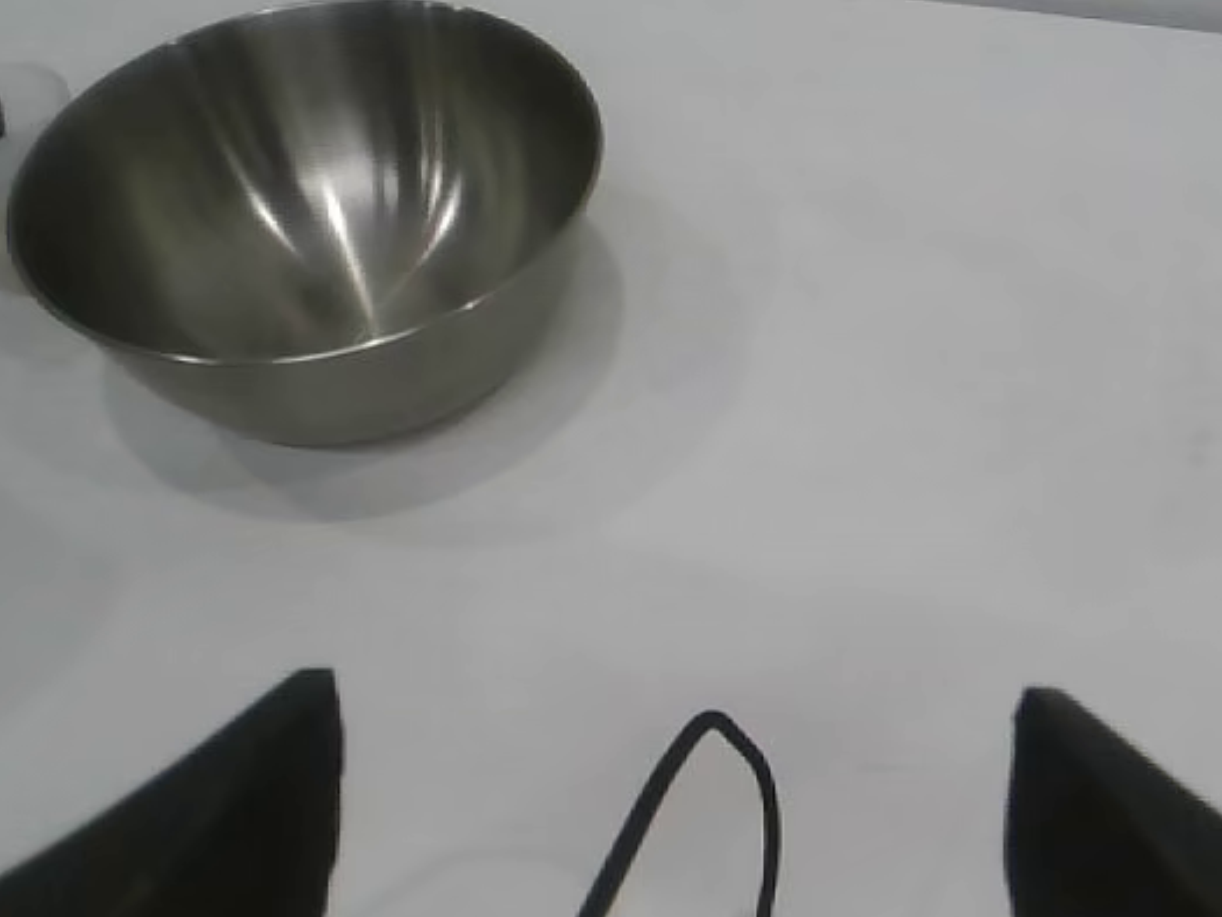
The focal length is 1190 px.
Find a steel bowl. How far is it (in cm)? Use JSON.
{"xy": [306, 215], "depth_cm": 52.4}
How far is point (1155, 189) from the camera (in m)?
0.570
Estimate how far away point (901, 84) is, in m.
0.631
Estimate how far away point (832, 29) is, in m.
0.670
